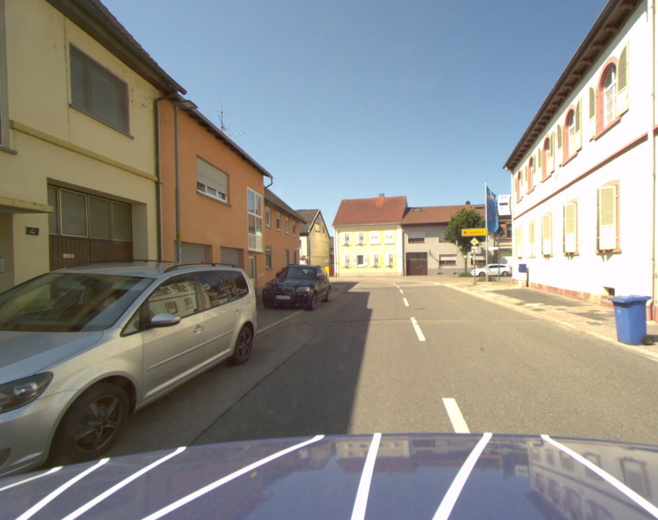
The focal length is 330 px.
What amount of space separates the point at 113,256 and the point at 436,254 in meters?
38.0

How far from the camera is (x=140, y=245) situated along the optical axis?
9745 mm

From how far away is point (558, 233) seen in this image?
1273 centimetres

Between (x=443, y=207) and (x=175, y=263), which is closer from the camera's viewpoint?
(x=175, y=263)

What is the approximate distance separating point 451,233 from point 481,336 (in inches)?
1301

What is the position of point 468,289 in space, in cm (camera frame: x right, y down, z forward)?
(895, 187, 1947)

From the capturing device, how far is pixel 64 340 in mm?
3508

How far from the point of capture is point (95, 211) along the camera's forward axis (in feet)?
33.3

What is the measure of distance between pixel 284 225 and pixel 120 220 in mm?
17083

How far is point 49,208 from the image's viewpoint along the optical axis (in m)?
7.69

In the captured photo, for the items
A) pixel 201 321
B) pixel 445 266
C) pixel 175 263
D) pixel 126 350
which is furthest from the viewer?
pixel 445 266

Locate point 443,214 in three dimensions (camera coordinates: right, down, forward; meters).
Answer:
(16.23, -6.25, 43.41)

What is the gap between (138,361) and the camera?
344 centimetres

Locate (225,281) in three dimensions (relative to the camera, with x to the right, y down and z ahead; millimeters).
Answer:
(-1537, 352, 5410)

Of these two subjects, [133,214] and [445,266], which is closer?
[133,214]

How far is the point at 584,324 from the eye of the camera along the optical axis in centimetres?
750

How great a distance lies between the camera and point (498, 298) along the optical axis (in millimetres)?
14097

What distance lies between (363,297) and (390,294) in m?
2.56

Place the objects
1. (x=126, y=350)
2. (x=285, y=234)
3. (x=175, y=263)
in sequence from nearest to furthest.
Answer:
(x=126, y=350) → (x=175, y=263) → (x=285, y=234)

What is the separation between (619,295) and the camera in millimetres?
8070

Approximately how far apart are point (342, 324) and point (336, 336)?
1.62 metres

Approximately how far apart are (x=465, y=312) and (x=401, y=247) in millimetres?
32978

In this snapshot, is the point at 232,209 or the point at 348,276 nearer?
the point at 232,209
